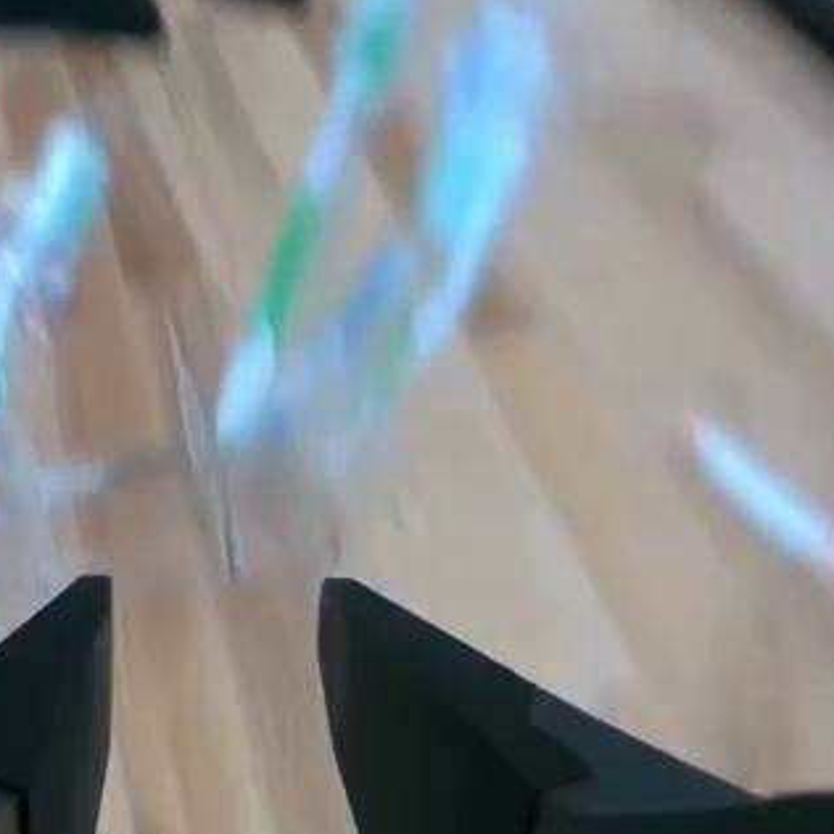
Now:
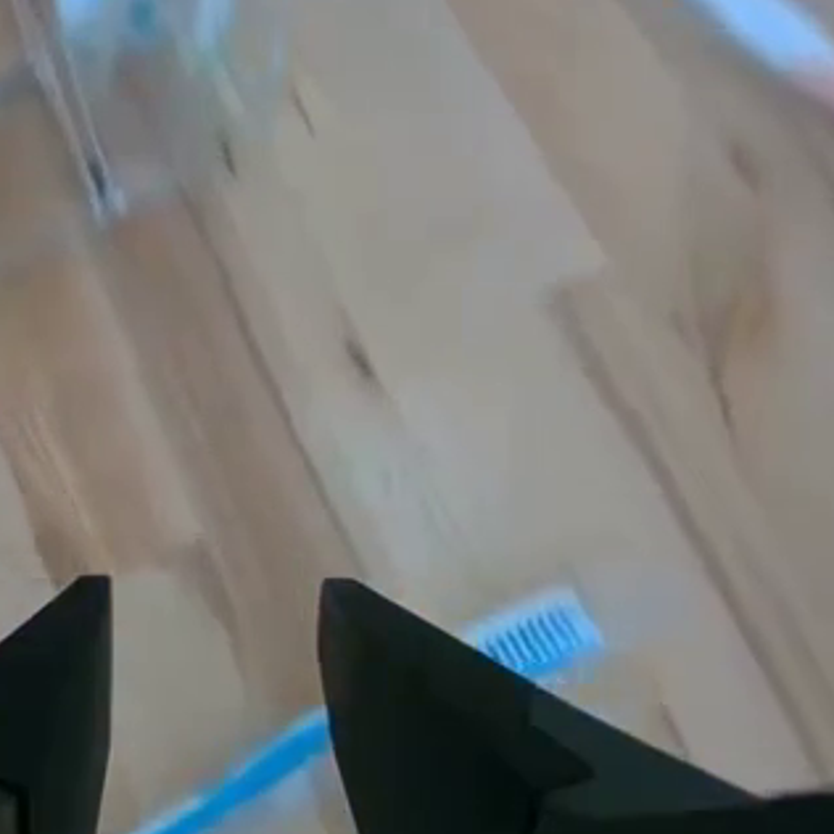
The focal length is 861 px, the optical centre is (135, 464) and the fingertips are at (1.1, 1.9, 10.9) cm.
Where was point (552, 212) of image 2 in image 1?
[600, 631]
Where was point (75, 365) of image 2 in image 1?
[188, 686]
